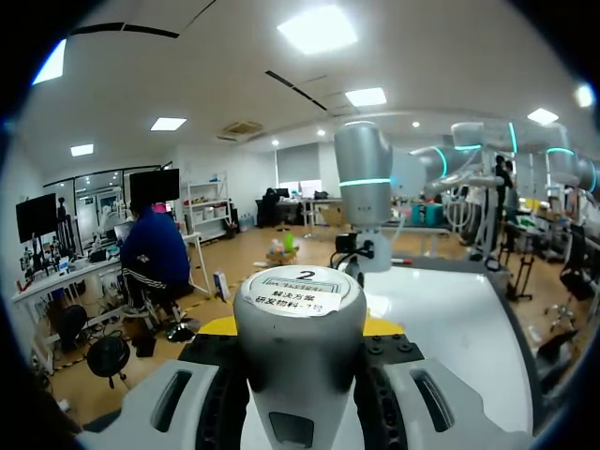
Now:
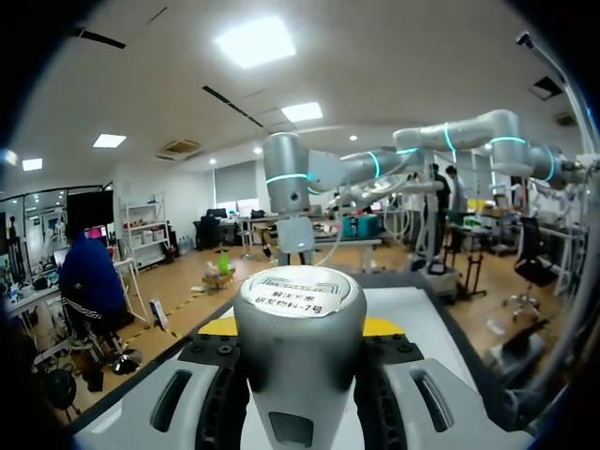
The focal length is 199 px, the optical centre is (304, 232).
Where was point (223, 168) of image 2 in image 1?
[285, 149]
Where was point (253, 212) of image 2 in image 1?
[316, 193]
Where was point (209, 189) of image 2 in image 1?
[271, 169]
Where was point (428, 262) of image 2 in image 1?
[485, 258]
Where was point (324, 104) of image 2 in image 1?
[389, 90]
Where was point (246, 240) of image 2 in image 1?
[308, 220]
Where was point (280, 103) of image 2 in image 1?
[344, 88]
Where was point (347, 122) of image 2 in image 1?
[410, 108]
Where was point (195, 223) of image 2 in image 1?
[257, 201]
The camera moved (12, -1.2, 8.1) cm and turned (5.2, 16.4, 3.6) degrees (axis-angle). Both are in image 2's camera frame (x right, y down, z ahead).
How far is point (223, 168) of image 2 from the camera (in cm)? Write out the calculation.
In image 1: (285, 149)
Lens distortion: too large to triangulate
Depth by eye ≈ 530.5 cm
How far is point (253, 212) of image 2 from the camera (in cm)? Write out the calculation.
In image 1: (316, 193)
Lens distortion: small
Without the rotation = (316, 193) rotated by (-5.2, -16.4, -3.6) degrees = (257, 212)
Disparity in x = 257 - 253 = 4 px, too small to triangulate
Depth by eye ≈ 525.9 cm
